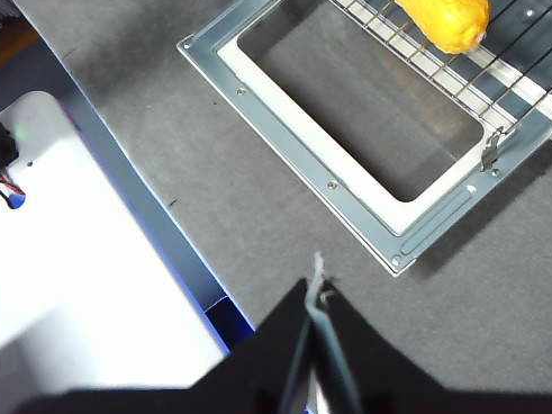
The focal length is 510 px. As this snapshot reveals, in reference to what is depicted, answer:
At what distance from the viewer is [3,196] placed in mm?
508

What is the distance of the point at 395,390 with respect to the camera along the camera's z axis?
0.248 ft

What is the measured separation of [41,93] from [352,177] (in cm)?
35.4

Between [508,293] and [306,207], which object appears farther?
[306,207]

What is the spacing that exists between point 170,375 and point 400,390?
370 millimetres

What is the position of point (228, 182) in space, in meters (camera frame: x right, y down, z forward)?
(-0.042, -0.022, 0.458)

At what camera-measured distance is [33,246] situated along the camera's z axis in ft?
1.591

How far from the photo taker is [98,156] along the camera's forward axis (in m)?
0.503

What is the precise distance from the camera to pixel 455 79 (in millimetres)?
391

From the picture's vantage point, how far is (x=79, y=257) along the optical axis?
0.470 m

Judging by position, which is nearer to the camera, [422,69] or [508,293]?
[508,293]

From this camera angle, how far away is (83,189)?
1.614 ft

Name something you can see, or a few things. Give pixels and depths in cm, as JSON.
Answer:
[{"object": "table", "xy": [532, 296], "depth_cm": 36.3}]

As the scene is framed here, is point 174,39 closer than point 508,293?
No

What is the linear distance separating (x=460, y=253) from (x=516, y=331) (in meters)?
0.068

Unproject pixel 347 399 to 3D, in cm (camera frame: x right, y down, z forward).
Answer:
(1.2, 3.2, 8.3)

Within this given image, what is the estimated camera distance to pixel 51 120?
0.529 meters

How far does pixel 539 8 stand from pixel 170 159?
1.147ft
